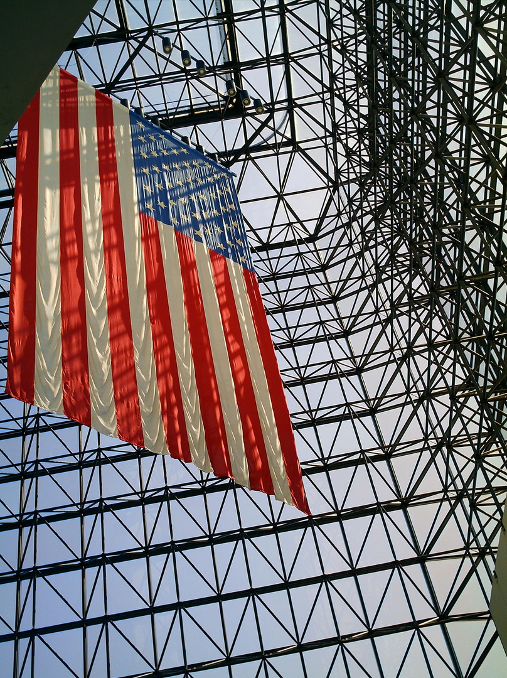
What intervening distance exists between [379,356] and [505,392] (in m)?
8.53

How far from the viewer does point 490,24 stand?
48.5 ft

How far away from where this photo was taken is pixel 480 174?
54.6 feet

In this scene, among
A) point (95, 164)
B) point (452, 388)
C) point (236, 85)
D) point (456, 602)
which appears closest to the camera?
point (95, 164)

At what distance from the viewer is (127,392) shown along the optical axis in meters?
10.9

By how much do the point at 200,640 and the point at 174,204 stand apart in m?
13.5

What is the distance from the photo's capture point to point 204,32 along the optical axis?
70.6 ft

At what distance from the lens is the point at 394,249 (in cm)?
1897

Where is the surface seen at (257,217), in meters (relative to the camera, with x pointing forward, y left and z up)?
(26.19, -0.17, 4.98)

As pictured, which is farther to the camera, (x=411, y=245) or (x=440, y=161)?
(x=411, y=245)

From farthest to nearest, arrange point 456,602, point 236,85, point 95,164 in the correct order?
point 236,85, point 456,602, point 95,164

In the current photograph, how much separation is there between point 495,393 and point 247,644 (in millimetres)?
10915

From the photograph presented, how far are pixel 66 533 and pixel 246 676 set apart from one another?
7690mm

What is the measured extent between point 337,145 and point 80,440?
14959 millimetres

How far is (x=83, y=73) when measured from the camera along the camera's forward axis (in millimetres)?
21531

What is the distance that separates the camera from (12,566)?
21.7 meters

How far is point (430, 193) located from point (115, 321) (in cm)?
894

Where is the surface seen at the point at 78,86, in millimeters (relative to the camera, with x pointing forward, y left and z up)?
(13898, 3805, 5485)

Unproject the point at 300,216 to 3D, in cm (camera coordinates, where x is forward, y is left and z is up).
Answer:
(2630, -195, 505)

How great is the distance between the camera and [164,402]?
11398mm

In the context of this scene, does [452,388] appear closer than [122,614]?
Yes

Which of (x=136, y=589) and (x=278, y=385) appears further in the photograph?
(x=136, y=589)

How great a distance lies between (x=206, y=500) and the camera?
21969 mm
